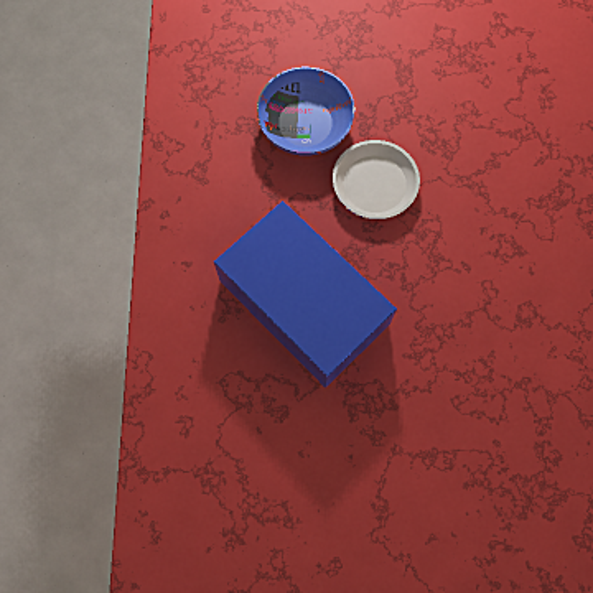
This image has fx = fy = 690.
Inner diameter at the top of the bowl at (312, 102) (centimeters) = 12
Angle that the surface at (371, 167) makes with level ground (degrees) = 0
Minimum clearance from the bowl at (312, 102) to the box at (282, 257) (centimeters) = 8
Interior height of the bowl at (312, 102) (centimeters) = 3
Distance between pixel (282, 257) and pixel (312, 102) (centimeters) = 25
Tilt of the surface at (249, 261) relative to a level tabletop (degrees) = 0
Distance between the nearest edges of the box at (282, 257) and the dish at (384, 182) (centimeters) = 6
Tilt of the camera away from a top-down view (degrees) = 17
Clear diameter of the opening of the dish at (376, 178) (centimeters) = 10
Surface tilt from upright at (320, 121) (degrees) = 90
